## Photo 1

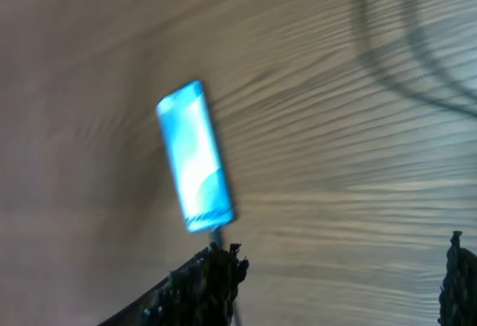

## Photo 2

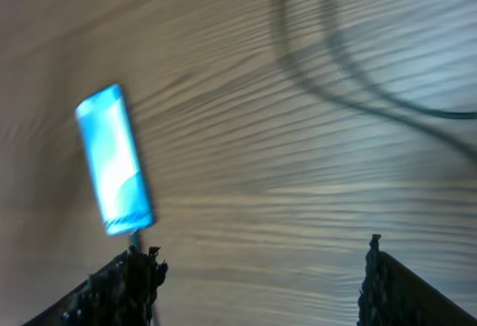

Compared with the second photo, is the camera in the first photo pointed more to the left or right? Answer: left
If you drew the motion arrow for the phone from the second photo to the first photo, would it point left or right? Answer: right
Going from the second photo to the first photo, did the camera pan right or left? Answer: left
